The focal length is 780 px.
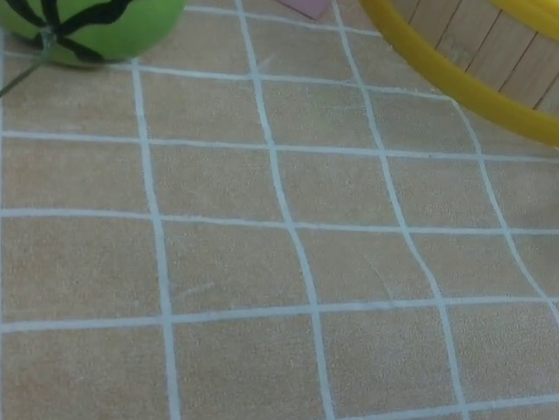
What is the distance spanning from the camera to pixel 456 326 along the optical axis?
11.19 inches

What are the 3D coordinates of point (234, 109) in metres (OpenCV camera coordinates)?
(-0.018, -0.041, 0.324)

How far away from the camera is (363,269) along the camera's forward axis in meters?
0.29

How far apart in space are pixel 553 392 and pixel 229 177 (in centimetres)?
14.6

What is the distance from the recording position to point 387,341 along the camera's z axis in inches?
10.73

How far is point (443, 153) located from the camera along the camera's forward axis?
1.123 ft

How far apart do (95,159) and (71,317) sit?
0.215ft

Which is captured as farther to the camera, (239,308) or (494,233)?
(494,233)

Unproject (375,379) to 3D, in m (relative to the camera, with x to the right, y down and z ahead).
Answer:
(0.033, 0.058, 0.262)

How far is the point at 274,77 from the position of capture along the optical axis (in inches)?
13.51

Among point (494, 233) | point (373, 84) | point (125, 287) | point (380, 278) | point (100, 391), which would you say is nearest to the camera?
point (100, 391)

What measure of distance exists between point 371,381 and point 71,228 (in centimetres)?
11.2

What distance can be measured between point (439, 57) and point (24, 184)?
0.19 meters

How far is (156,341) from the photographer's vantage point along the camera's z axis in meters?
0.25

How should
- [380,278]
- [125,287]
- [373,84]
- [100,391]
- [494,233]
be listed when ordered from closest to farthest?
[100,391], [125,287], [380,278], [494,233], [373,84]

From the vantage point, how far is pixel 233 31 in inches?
13.97

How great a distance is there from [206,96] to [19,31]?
0.240 ft

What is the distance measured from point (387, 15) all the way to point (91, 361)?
0.22 meters

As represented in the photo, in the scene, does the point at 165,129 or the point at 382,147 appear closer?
the point at 165,129

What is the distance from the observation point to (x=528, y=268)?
0.31m

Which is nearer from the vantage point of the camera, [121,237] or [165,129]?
[121,237]

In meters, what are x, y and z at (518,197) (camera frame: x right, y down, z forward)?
(0.106, -0.006, 0.337)

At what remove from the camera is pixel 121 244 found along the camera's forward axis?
0.887 feet
